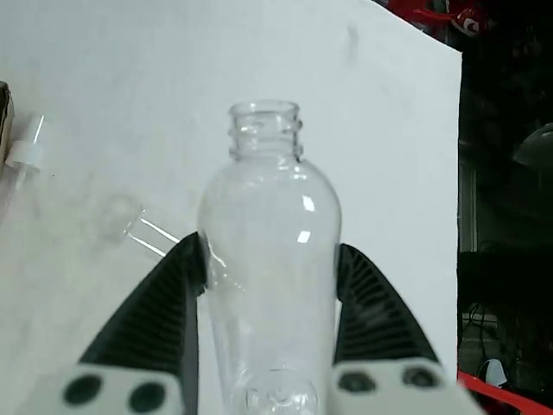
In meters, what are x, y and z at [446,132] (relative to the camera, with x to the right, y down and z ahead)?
(0.218, -0.101, 0.524)

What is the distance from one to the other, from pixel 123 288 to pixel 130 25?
0.754 ft

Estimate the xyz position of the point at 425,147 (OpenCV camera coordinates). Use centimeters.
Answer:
(18.2, -7.8, 50.1)

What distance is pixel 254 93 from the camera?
0.397 meters

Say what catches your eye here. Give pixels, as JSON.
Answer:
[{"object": "uncapped clear round-shouldered bottle", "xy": [266, 199]}]

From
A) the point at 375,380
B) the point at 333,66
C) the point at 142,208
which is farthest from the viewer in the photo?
the point at 333,66

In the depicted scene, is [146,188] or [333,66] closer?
[146,188]

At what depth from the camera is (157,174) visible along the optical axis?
1.113ft

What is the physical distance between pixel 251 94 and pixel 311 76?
0.081 meters

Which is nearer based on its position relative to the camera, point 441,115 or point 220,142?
point 220,142

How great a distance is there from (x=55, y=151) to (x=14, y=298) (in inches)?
4.43

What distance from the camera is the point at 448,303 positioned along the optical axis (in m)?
0.474

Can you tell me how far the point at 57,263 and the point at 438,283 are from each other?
403 mm

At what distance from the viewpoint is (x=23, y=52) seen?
0.305m

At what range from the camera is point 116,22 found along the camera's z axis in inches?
13.52

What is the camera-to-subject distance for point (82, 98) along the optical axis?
0.320m

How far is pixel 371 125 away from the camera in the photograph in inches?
18.26

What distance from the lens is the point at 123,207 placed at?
0.321 meters
